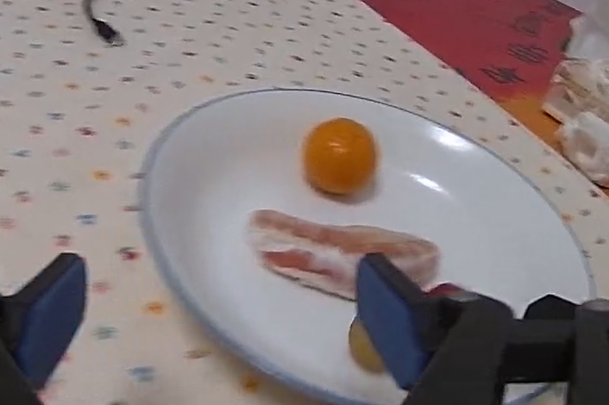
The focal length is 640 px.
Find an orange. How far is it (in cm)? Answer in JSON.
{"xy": [338, 150], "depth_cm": 31.1}
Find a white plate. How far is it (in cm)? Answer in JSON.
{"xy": [228, 158], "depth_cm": 30.6}
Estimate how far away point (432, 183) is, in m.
0.332
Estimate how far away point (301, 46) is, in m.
0.497
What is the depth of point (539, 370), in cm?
8.6
